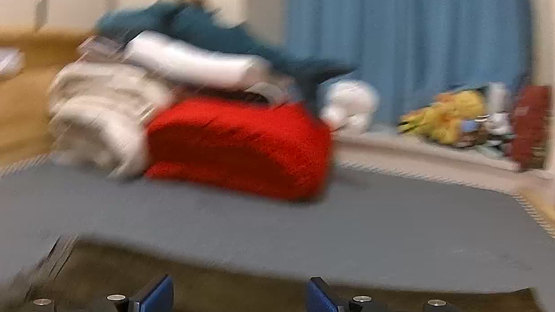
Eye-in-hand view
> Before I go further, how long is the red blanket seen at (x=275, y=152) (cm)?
Probably 59.2 centimeters.
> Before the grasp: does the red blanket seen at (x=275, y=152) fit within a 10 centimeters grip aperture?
no
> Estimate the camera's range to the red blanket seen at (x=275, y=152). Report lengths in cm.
It's roughly 90.9 centimeters from the lens.
